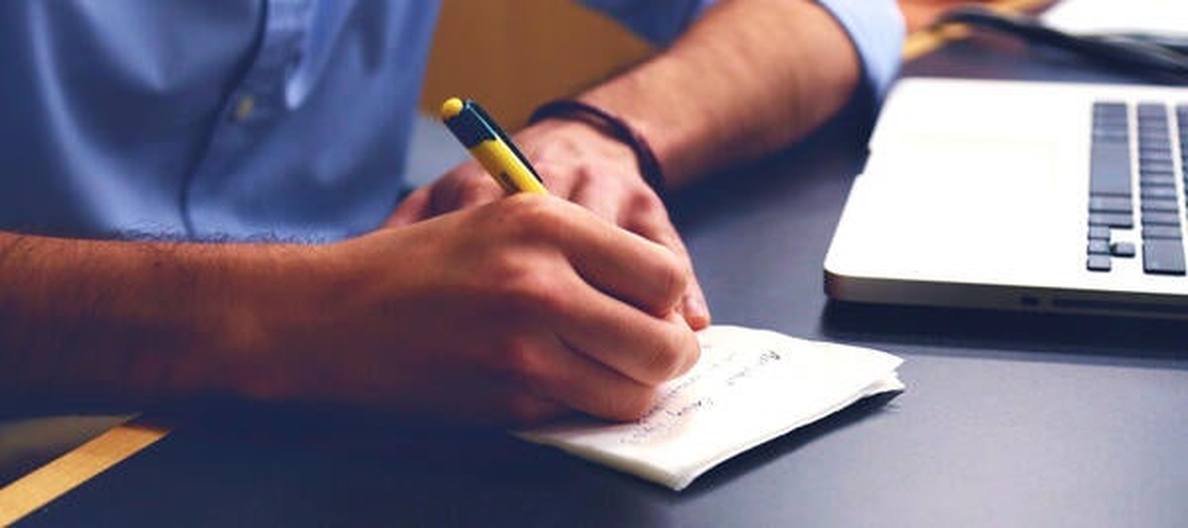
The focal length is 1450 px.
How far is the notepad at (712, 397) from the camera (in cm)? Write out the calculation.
Endpoints: (517, 436), (901, 360)
Real size ≈ 14.7 cm
Size in the image = √((901 − 517)² + (436 − 360)²) = 391 px
Distance = focal length × real size ÷ size in the image = 1450 × 14.7 ÷ 391 = 54.5 cm
